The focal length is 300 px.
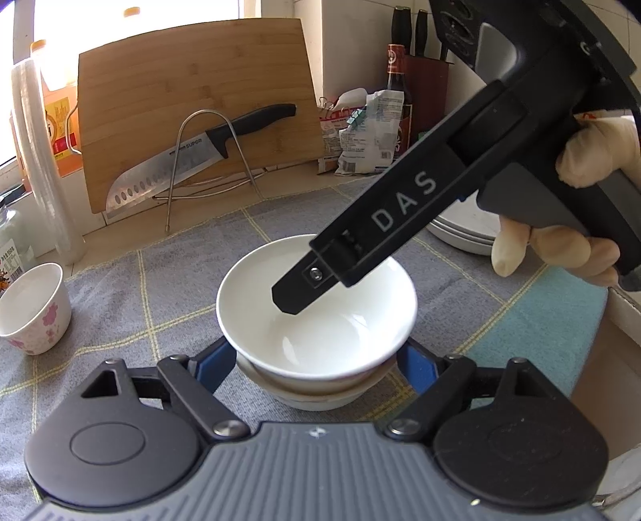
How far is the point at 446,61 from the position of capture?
0.443 meters

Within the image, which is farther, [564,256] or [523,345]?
[523,345]

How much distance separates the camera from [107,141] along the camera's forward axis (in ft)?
0.958

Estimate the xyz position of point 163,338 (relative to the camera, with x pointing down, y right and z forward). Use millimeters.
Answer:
(59, -131, 225)

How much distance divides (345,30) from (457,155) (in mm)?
557

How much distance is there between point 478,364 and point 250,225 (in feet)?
0.974

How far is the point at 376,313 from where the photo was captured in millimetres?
175

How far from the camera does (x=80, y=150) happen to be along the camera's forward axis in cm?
27.9

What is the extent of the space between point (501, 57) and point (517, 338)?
0.229 metres

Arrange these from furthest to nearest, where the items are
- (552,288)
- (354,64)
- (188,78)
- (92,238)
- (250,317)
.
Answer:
1. (354,64)
2. (92,238)
3. (188,78)
4. (552,288)
5. (250,317)

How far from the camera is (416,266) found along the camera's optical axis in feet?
0.986

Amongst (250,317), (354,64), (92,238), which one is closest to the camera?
(250,317)

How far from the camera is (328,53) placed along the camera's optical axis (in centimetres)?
44.8

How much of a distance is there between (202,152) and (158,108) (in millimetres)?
93

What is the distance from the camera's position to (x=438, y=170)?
0.068m

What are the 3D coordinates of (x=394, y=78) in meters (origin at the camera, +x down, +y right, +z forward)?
(-0.339, 0.136, 0.441)

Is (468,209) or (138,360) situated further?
(468,209)

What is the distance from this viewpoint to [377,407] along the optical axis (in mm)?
182

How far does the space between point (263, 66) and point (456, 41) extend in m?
0.336

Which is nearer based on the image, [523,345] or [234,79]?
[523,345]

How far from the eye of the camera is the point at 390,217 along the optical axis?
7.5cm

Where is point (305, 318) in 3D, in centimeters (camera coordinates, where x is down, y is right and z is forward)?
(3.2, -0.8, 18.9)

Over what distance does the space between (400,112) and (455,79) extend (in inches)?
7.48
